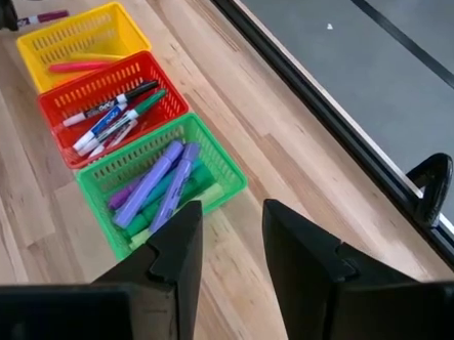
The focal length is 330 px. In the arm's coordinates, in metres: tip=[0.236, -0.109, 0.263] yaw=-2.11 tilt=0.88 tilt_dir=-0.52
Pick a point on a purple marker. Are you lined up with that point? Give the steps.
Purple marker: pixel (126, 213)
Spot straight below the gripper: (220, 302)
Error right in the image ≈ -0.099 m
Error up in the image ≈ 0.083 m
Image right, in the arm's axes = (cos(yaw), sin(yaw)) = (cos(-2.11), sin(-2.11)) = (-0.513, -0.858)
Image up, in the arm's axes = (-sin(yaw), cos(yaw)) = (0.858, -0.513)
Move = error right × image right + error up × image up = -0.099 × (-0.513, -0.858) + 0.083 × (0.858, -0.513) = (0.122, 0.042) m
Goal = tip + move = (0.236, -0.109) + (0.122, 0.042) = (0.358, -0.067) m
Length of the move = √(0.122² + 0.042²) = 0.129 m
Lined up (within 0.02 m)? 0.129 ≥ 0.02, so no
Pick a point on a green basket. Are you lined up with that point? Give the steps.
Green basket: pixel (114, 170)
Spot straight below the gripper: (220, 302)
Error right in the image ≈ -0.119 m
Error up in the image ≈ 0.134 m
Image right, in the arm's axes = (cos(yaw), sin(yaw)) = (cos(-2.11), sin(-2.11)) = (-0.513, -0.858)
Image up, in the arm's axes = (-sin(yaw), cos(yaw)) = (0.858, -0.513)
Move = error right × image right + error up × image up = -0.119 × (-0.513, -0.858) + 0.134 × (0.858, -0.513) = (0.176, 0.033) m
Goal = tip + move = (0.236, -0.109) + (0.176, 0.033) = (0.412, -0.076) m
Length of the move = √(0.176² + 0.033²) = 0.179 m
Lined up (within 0.02 m)? 0.179 ≥ 0.02, so no
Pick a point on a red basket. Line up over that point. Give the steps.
Red basket: pixel (91, 89)
Spot straight below the gripper: (220, 302)
Error right in the image ≈ -0.162 m
Error up in the image ≈ 0.247 m
Image right, in the arm's axes = (cos(yaw), sin(yaw)) = (cos(-2.11), sin(-2.11)) = (-0.513, -0.858)
Image up, in the arm's axes = (-sin(yaw), cos(yaw)) = (0.858, -0.513)
Move = error right × image right + error up × image up = -0.162 × (-0.513, -0.858) + 0.247 × (0.858, -0.513) = (0.295, 0.012) m
Goal = tip + move = (0.236, -0.109) + (0.295, 0.012) = (0.531, -0.097) m
Length of the move = √(0.295² + 0.012²) = 0.295 m
Lined up to begin with (within 0.02 m)? 0.295 ≥ 0.02, so no
